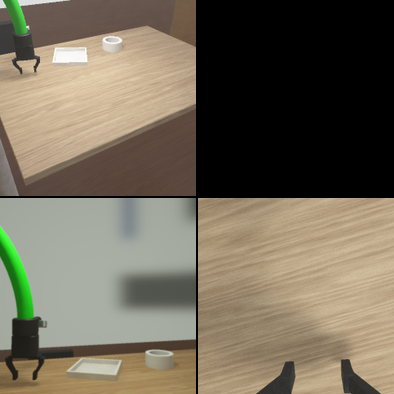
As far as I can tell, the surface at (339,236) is 5.5 in from the camera.
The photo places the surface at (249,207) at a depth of 6.0 in.
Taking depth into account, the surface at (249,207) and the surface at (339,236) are 3.6 in apart.
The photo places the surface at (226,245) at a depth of 6.5 in.
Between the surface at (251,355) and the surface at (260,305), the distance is 2.5 in.
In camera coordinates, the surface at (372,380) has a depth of 6.5 in.
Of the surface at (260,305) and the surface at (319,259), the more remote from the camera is the surface at (260,305).
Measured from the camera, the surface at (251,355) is 7.4 in away.
